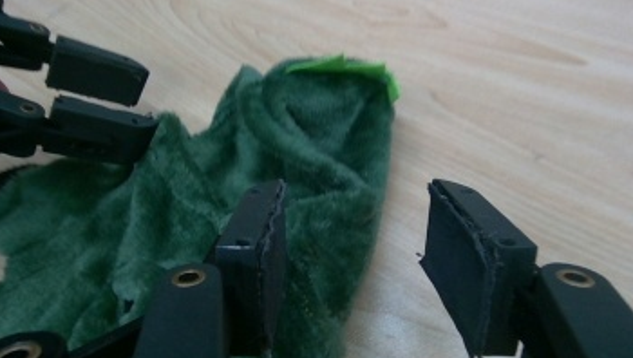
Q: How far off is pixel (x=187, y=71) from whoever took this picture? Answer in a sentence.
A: Relative to the camera, pixel (x=187, y=71) sits at a depth of 0.235 metres.
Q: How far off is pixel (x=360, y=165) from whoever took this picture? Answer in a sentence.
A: Relative to the camera, pixel (x=360, y=165) sits at a depth of 0.151 metres.
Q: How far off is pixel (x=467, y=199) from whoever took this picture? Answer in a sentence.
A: Relative to the camera, pixel (x=467, y=199) sits at a depth of 0.089 metres.
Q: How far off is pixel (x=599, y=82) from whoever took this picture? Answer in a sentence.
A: Relative to the camera, pixel (x=599, y=82) sits at a depth of 0.179 metres.
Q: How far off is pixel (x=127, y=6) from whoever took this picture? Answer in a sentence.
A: Relative to the camera, pixel (x=127, y=6) sits at a depth of 0.288 metres.
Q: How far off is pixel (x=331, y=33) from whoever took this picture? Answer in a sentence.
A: Relative to the camera, pixel (x=331, y=33) sits at a depth of 0.231 metres.
